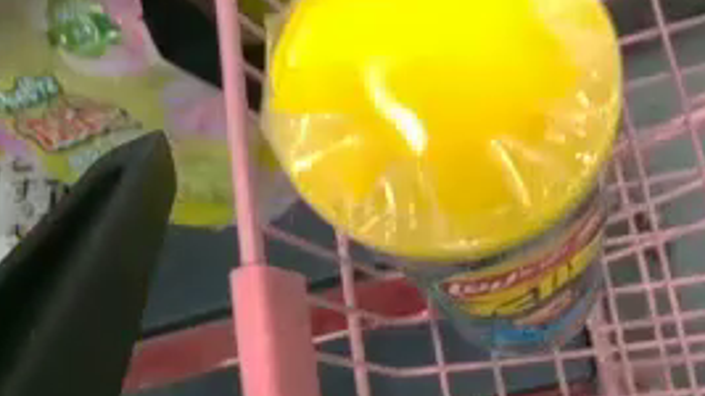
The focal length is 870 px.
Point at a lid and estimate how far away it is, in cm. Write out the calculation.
Pixel: (444, 88)
Endpoints: (268, 92), (619, 92)
Apparent span = 619 - 268 = 351 px
Actual span: about 7.0 cm
Depth = focal length * actual span / apparent span = 870 * 7.0 / 351 = 17.4 cm
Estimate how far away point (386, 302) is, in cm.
52.5
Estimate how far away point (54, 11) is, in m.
0.39
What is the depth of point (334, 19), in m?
0.18
